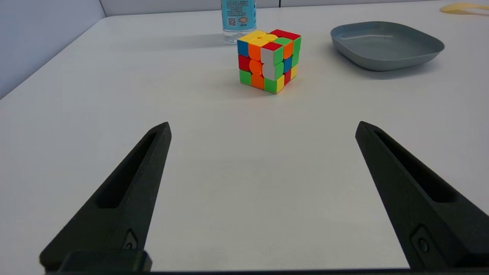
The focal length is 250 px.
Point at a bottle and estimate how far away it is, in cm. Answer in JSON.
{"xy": [233, 27], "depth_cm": 39.7}
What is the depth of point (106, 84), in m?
0.341
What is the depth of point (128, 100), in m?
0.310
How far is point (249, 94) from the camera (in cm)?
30.8
